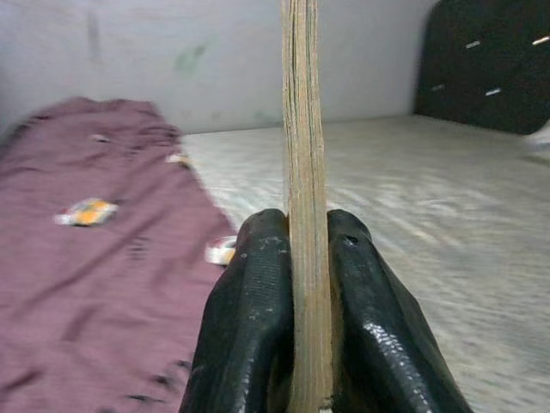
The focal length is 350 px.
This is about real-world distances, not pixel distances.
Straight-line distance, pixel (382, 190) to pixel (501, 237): 10 inches.
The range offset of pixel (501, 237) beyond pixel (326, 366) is 21 inches.
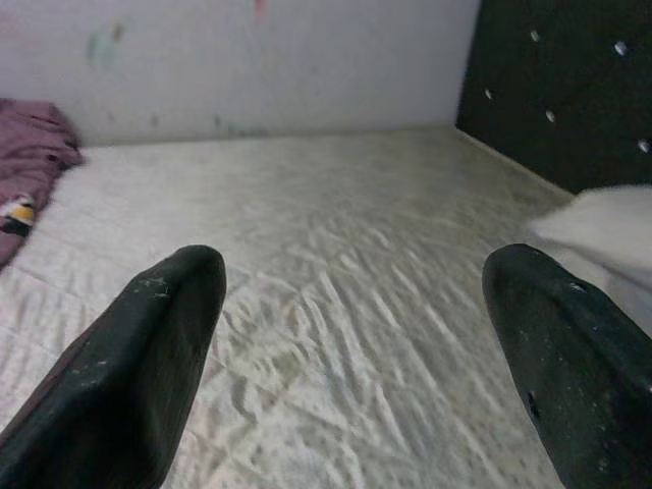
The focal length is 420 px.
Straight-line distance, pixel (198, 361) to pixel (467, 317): 25 inches.
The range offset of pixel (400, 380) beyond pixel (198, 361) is 18 inches.
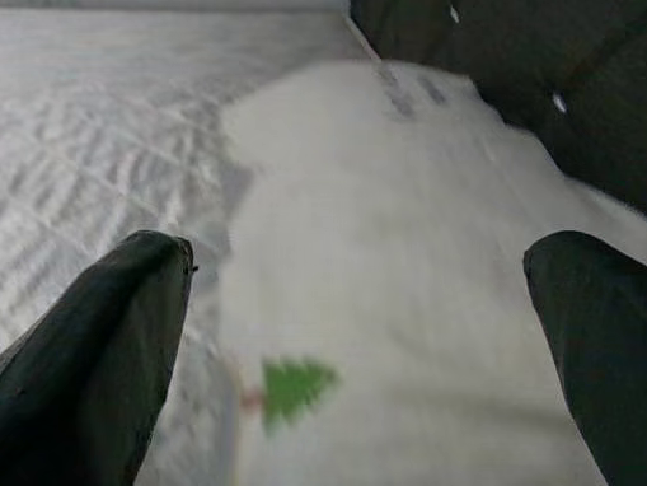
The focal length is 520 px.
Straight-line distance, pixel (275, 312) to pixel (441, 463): 5 inches.
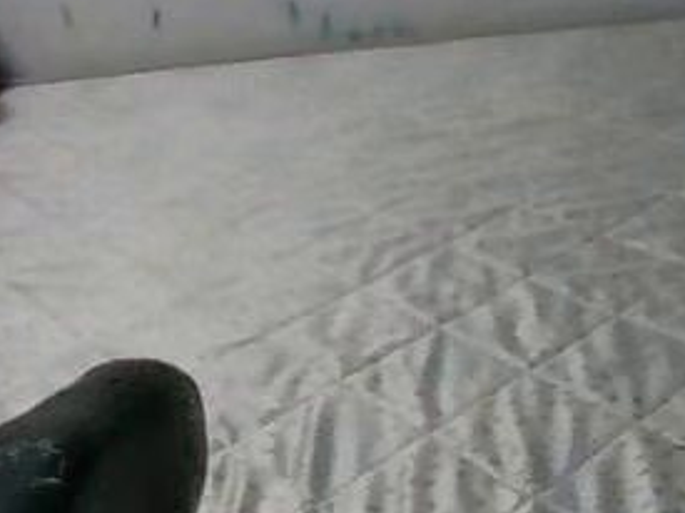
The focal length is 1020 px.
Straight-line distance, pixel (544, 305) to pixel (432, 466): 8 inches.
